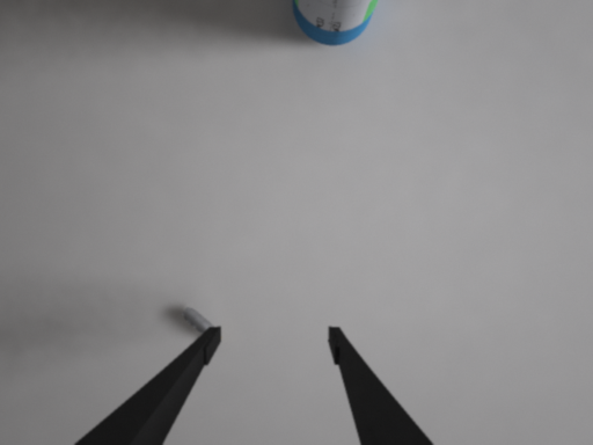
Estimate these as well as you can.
horizontal and vertical TCP correction for the spot at [68, 282]:
left 18 cm; up 2 cm
the plug along-axis offset from the gripper tips:
5 cm
the spot at [61, 111] fingertip range:
25 cm
fingertip offset to the spot at [272, 289]:
left 1 cm; up 1 cm; forward 6 cm
fingers to the spot at [68, 282] forward along the gripper's pointing direction:
6 cm
the plug side relative to gripper (left/right):
left
